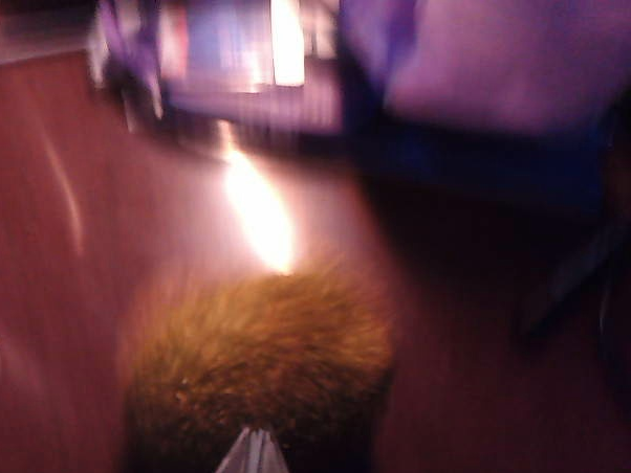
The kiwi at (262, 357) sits 61 millimetres from the gripper's fingertips.
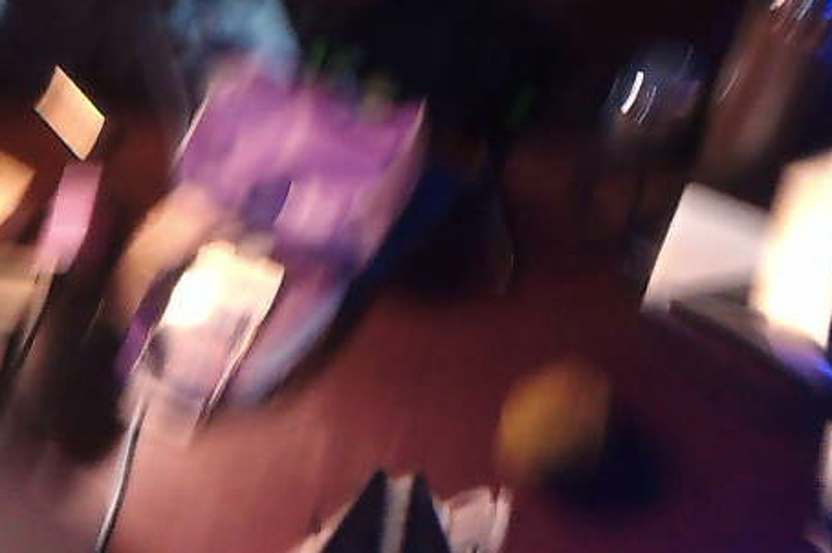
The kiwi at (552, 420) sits 448 millimetres from the gripper's fingertips.
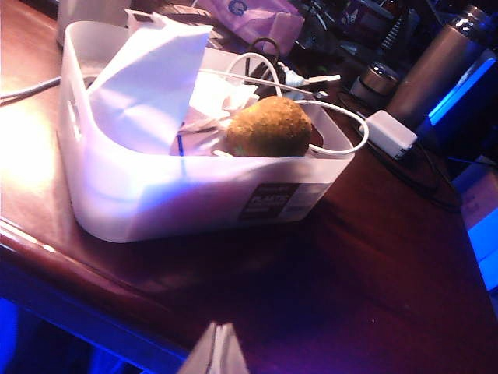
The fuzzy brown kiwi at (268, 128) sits 186 millimetres from the gripper's fingertips.
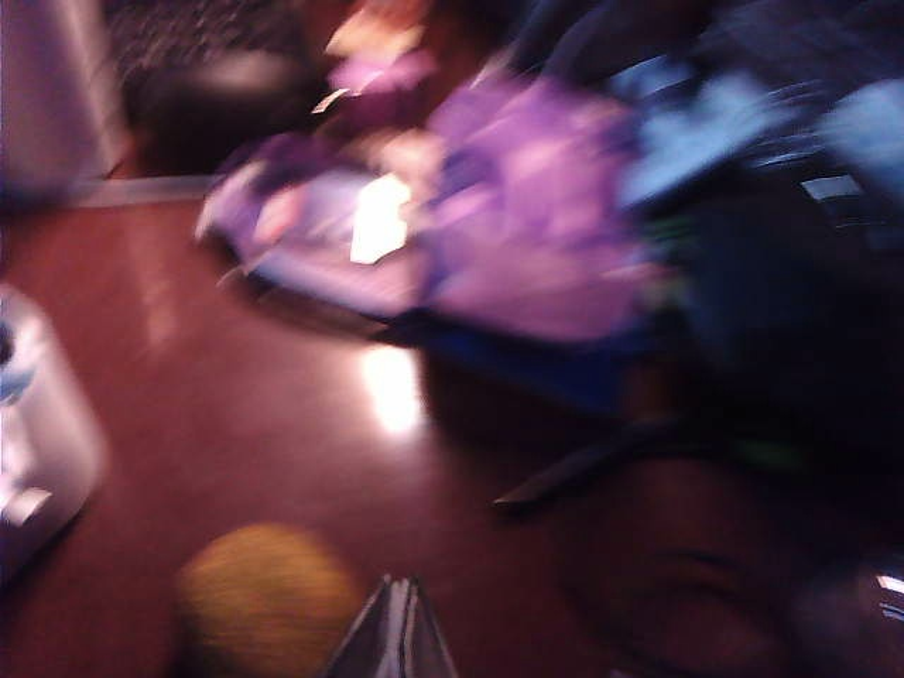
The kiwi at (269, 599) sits 134 millimetres from the gripper's fingertips.
